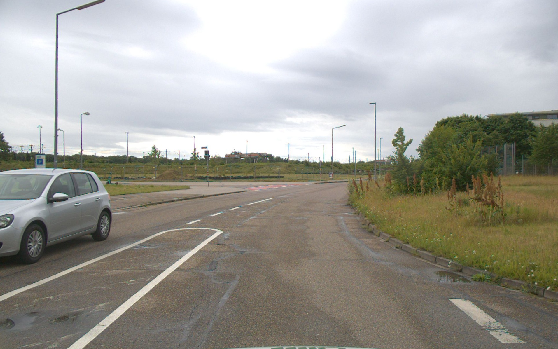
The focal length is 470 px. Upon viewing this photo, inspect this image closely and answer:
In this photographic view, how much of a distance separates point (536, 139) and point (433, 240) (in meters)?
80.9

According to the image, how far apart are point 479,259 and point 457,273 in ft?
1.84

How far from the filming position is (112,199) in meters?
10.4

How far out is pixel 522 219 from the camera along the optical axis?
12.0 m

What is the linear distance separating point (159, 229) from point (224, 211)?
5668 millimetres

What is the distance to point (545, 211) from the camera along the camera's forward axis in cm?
1288

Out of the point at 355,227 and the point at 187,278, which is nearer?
the point at 187,278

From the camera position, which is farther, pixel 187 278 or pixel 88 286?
pixel 187 278

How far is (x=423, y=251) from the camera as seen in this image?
349 inches

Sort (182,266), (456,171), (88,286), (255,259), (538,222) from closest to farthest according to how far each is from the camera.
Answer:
(88,286) < (182,266) < (255,259) < (538,222) < (456,171)

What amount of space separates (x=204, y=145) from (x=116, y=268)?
4053 centimetres

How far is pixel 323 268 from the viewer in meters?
7.25

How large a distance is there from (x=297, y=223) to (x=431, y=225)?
4318mm

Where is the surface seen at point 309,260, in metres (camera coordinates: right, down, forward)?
(0.51, 1.37, 7.84)

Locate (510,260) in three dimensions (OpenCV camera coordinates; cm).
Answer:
(346, 123, 700)

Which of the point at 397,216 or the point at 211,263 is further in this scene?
the point at 397,216

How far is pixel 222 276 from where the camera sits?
661cm

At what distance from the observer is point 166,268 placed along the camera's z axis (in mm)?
6992

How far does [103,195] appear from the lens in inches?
396

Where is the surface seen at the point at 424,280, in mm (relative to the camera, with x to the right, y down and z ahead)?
(2036, 1418, 6573)

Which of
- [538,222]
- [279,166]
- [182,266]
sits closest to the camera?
[182,266]

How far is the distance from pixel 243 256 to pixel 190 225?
472 cm

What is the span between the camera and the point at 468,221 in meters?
11.7
